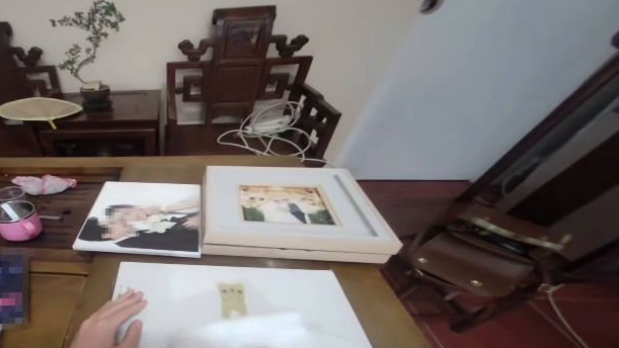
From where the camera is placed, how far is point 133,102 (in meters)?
1.33

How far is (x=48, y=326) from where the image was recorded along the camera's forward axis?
0.28 metres

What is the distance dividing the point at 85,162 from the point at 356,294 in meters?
0.74

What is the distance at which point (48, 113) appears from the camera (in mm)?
1049

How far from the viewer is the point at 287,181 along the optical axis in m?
0.72

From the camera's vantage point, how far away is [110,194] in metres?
0.57

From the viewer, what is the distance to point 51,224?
0.53 metres

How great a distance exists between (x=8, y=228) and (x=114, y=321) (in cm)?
35.4

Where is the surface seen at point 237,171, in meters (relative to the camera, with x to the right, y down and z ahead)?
(-0.130, -0.014, 0.708)

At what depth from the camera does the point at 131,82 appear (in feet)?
6.35

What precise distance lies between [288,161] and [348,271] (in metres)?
0.47

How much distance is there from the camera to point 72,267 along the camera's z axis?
392 mm

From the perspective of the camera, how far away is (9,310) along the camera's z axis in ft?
0.83

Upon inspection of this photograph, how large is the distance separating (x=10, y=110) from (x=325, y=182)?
1188 mm

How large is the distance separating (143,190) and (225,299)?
355 mm

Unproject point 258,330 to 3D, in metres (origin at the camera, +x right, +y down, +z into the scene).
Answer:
(-0.039, 0.227, 0.355)

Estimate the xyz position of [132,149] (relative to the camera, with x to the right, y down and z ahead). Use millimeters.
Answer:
(-824, -217, 1574)
